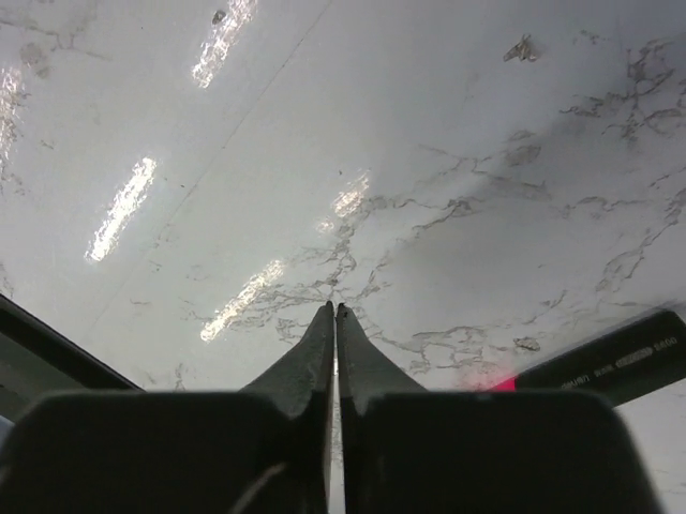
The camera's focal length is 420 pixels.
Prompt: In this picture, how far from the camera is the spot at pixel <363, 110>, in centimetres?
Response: 15.3 cm

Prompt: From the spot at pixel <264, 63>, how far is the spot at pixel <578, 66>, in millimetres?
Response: 105 mm

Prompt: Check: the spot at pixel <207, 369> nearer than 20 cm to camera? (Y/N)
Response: N

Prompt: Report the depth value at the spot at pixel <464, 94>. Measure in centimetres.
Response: 14.2 cm

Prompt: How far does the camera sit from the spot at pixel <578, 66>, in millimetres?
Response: 130 mm

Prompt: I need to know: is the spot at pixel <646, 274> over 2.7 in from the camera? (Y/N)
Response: Y

